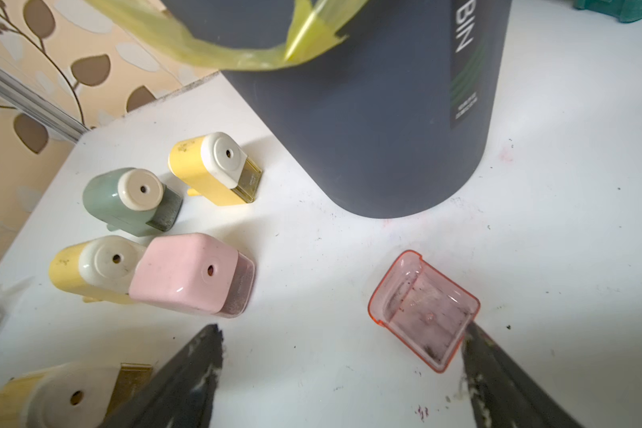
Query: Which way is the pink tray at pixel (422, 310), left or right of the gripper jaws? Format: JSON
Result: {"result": "right"}
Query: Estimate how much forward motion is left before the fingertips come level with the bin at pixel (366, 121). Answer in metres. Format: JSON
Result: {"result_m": 0.09}
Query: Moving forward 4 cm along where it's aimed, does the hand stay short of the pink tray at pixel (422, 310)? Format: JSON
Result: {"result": true}
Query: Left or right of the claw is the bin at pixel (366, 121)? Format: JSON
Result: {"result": "right"}
